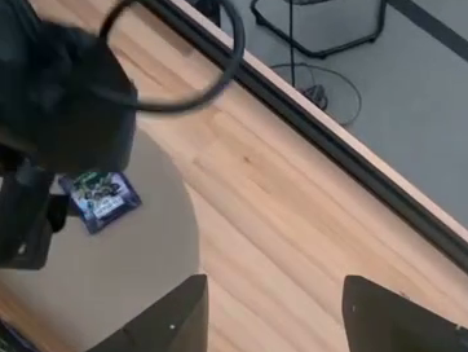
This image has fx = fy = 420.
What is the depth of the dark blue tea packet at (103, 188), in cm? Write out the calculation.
Real span: about 6.1 cm
Endpoints: (76, 206), (124, 176)
Span in pixels = sqrt((124 - 76)^2 + (206 - 176)^2) = 57 px
Depth = focal length * real span / span in pixels = 420 * 6.1 / 57 = 44.9 cm
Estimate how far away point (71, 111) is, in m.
0.188
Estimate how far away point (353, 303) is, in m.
0.098
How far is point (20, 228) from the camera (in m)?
0.262
